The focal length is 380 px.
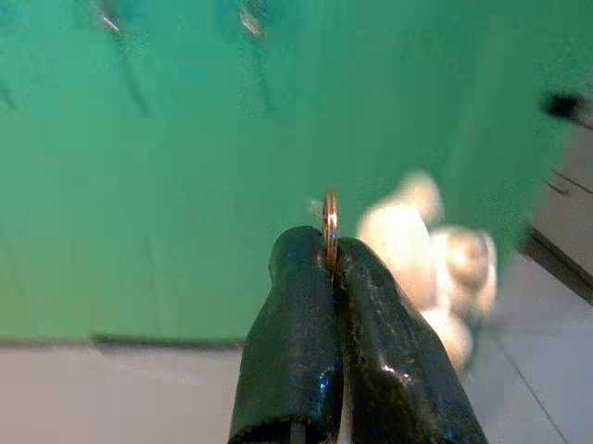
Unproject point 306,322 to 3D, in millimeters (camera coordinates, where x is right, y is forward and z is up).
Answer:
(2, 60, -17)

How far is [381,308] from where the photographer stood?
63 mm

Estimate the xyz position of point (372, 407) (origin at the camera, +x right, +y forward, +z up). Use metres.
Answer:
(0.012, 0.058, -0.030)

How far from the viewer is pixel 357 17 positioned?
0.757 ft

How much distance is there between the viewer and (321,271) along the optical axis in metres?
0.07

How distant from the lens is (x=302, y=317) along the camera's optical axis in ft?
0.20

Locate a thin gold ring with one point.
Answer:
(330,223)

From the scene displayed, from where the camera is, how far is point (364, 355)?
0.06 meters

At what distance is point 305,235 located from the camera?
0.09 m

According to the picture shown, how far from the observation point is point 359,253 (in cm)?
7.7

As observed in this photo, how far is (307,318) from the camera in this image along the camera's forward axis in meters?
0.06
